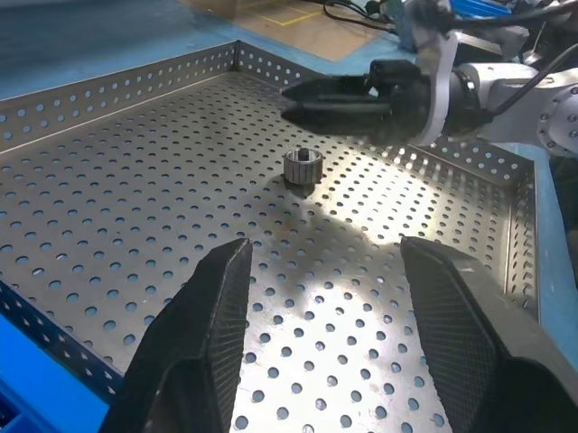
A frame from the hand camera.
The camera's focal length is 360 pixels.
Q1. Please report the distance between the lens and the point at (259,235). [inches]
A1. 10.2 inches

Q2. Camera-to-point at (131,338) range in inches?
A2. 7.3 inches

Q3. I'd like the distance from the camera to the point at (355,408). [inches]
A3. 7.1 inches

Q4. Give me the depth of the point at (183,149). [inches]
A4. 12.6 inches

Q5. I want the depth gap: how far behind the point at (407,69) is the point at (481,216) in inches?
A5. 3.2 inches

